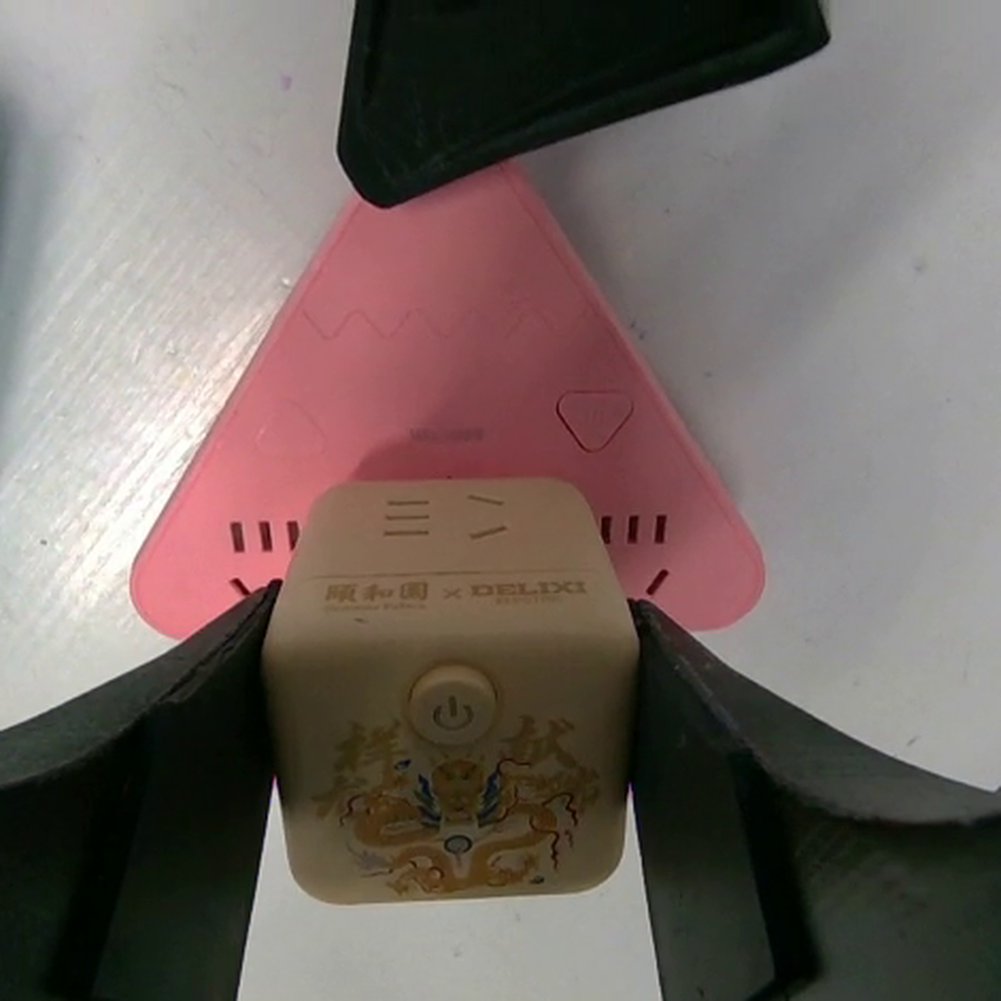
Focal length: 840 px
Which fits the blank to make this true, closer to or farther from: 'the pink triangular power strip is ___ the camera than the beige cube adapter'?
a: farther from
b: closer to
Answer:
a: farther from
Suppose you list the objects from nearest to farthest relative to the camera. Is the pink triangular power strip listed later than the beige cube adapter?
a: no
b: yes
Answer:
b: yes
